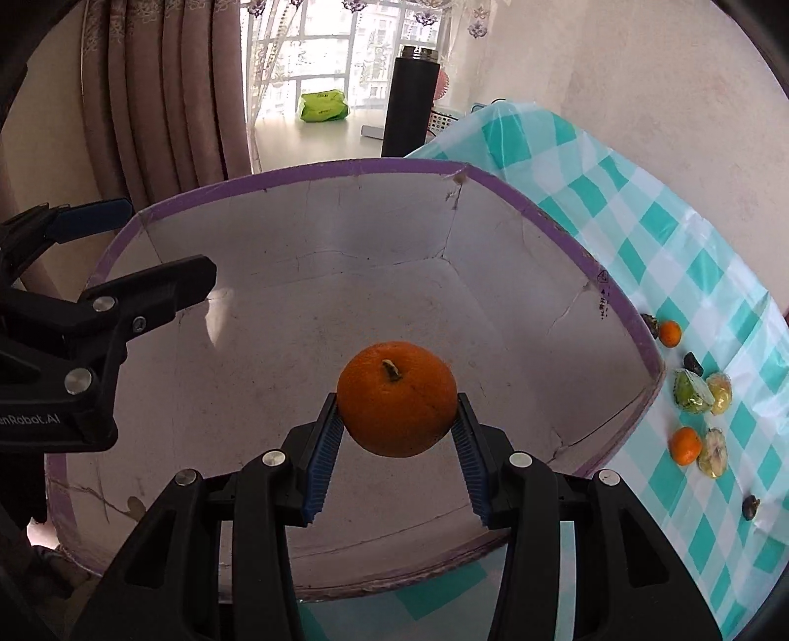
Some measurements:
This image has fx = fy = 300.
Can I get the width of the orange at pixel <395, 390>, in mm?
43 mm
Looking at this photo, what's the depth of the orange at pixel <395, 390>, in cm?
9.9 cm
